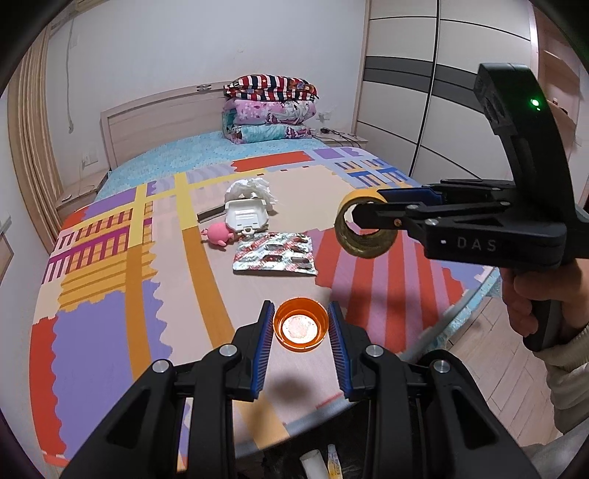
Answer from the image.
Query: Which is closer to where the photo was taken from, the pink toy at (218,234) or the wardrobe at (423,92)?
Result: The pink toy
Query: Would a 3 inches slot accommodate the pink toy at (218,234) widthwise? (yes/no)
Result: Yes
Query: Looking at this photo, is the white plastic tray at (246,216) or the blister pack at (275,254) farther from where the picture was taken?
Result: The white plastic tray
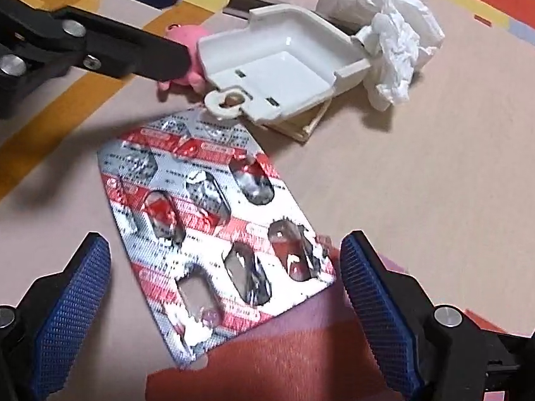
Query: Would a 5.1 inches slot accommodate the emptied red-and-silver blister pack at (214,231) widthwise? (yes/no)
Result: Yes
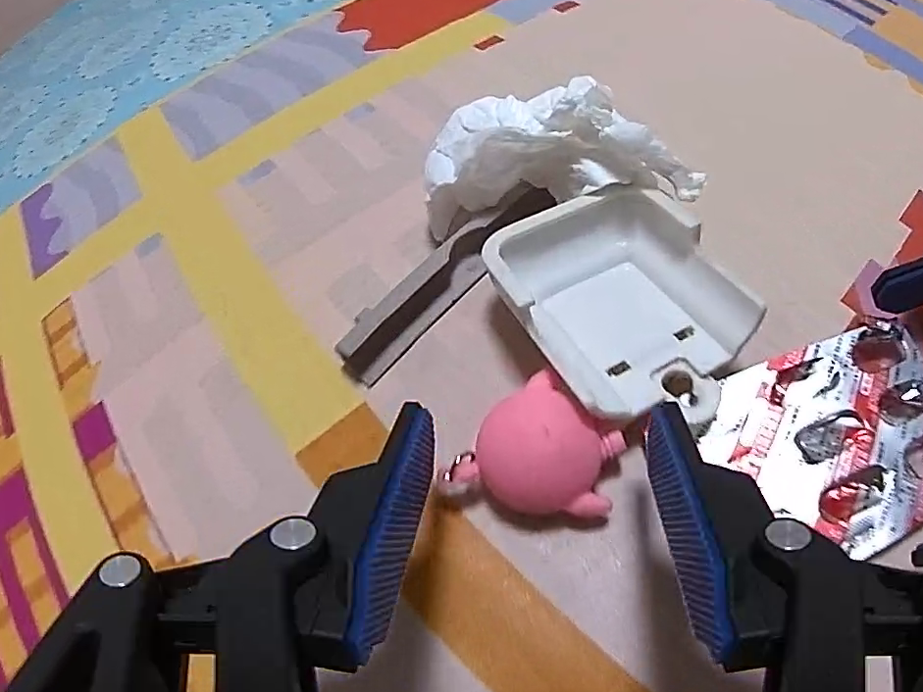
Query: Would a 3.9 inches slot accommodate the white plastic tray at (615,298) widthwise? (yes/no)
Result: Yes
